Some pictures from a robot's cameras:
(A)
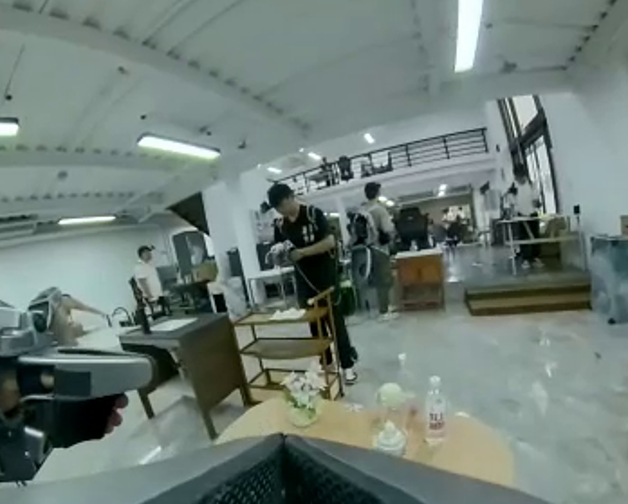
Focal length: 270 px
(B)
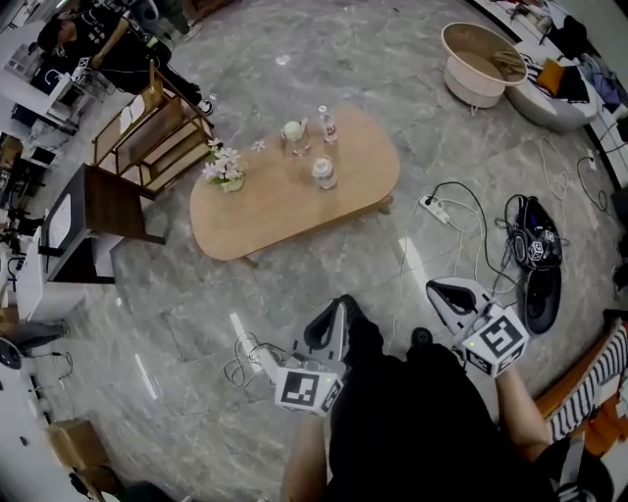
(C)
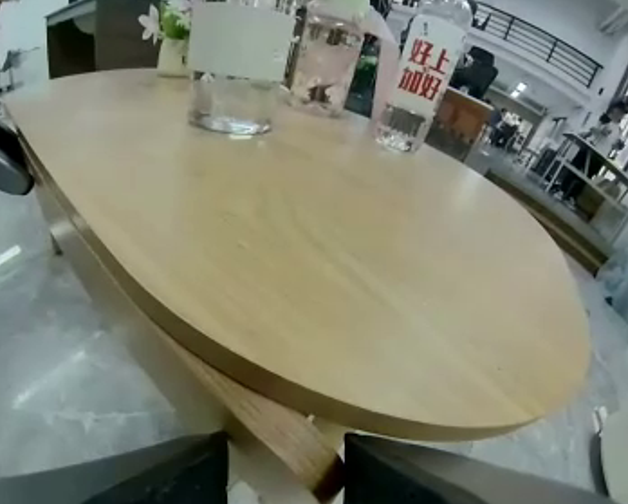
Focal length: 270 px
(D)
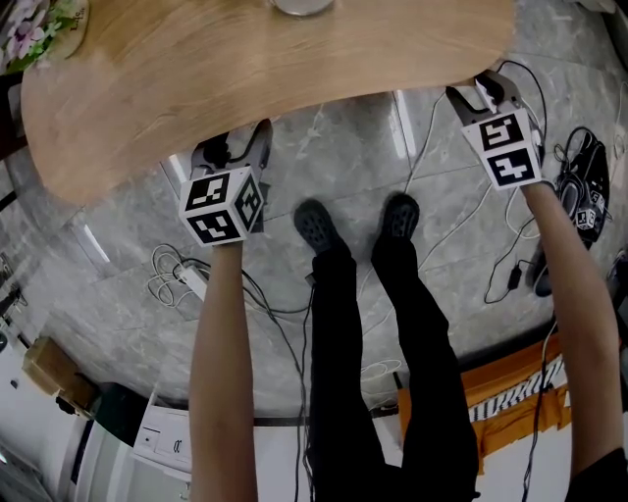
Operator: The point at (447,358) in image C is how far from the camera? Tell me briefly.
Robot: Approximately 0.09 m.
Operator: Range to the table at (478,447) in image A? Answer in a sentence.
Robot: I'd estimate 0.62 m.
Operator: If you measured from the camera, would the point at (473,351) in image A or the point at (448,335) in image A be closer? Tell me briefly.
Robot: Looks like the point at (473,351) in image A.
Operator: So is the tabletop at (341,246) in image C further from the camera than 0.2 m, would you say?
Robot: no
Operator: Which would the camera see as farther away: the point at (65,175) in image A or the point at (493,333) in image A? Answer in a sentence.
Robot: The point at (65,175) in image A sits farther back.
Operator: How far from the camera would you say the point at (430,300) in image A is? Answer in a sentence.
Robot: That's 3.47 m.
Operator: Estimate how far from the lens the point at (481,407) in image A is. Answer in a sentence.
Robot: The depth is 1.35 m.
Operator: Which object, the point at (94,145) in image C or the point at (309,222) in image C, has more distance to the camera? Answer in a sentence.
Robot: The point at (94,145) in image C is farther.
